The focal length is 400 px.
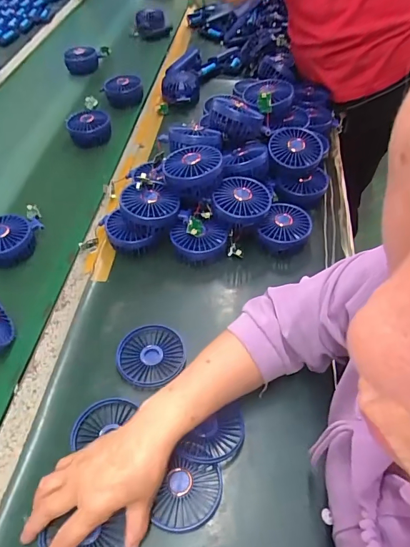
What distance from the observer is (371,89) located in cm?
84.3

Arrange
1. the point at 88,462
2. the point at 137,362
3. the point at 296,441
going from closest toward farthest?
the point at 88,462 < the point at 296,441 < the point at 137,362

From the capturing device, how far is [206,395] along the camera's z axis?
1.311 feet

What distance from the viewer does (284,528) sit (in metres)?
0.39

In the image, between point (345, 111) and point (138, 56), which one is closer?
point (345, 111)

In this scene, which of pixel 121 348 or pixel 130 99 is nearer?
pixel 121 348

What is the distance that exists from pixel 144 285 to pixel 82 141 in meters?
0.40

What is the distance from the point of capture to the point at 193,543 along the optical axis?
38.1 centimetres

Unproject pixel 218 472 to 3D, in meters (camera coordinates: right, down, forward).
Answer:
(0.015, 0.214, 0.419)

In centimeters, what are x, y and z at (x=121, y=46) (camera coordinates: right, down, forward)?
(-23.5, -63.4, 115.5)

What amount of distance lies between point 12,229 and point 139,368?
0.31 meters

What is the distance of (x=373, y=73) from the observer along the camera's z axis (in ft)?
2.70

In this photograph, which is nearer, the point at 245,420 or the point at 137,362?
the point at 245,420

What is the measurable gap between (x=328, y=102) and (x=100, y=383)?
74.1 centimetres

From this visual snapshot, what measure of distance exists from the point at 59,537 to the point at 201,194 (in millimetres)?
452

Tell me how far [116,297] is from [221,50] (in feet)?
2.74

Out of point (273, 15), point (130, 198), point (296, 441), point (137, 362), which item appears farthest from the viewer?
point (273, 15)

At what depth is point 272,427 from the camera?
1.466 feet

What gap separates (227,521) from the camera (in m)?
0.39

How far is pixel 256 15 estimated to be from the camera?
1.12 m

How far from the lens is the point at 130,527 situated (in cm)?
37.3

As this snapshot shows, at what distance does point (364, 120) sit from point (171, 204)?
21.53 inches

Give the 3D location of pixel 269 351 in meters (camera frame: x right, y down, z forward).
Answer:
(0.072, 0.087, 0.440)
